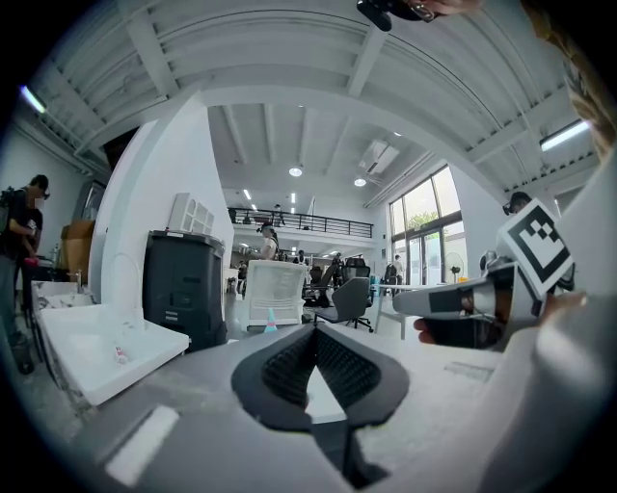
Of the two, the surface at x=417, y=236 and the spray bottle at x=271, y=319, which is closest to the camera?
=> spray bottle at x=271, y=319
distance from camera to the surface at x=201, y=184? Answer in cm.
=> 233.5
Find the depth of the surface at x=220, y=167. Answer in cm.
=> 536.2
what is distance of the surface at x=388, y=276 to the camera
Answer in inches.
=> 184.0
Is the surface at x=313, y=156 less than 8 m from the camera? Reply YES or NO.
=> YES
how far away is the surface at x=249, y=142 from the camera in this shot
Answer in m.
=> 4.685
